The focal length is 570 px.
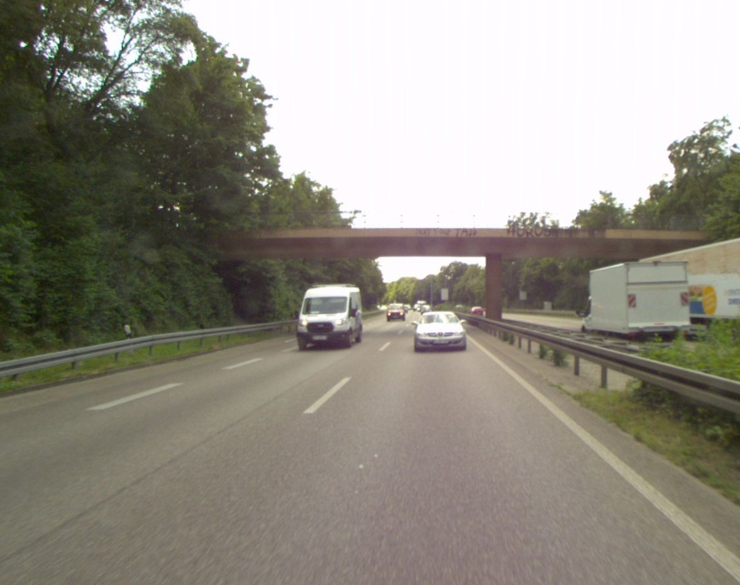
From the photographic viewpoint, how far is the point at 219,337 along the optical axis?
94.7 ft

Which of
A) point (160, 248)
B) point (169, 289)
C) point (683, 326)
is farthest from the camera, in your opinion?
point (160, 248)

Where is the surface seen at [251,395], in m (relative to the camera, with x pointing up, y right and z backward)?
(-2.03, -2.22, -11.45)

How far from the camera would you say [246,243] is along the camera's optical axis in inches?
1408

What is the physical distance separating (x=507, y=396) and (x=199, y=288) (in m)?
22.3

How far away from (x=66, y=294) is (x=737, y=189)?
105 feet

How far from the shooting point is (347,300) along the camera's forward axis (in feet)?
76.6

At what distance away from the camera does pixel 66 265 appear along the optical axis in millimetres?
20007

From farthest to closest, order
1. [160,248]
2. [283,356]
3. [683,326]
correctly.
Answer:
[160,248] → [283,356] → [683,326]

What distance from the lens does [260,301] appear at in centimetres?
4099

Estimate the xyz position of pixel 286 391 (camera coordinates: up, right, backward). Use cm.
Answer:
(-201, -158, -1170)

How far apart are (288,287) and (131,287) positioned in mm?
25106

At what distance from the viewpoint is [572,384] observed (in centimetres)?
1118

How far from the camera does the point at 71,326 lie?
19.4m

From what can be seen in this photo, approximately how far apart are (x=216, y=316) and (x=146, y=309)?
24.3 ft

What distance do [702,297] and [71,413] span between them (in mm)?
16294

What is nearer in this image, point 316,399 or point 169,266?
point 316,399

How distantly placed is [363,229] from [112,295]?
15466mm

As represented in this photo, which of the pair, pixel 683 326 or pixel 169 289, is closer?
pixel 683 326

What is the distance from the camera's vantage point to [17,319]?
17.1 m

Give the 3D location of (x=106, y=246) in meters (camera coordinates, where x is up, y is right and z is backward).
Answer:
(1.62, -9.42, -22.26)

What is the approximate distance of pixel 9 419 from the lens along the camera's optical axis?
10.1 metres

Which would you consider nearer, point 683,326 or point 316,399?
point 316,399
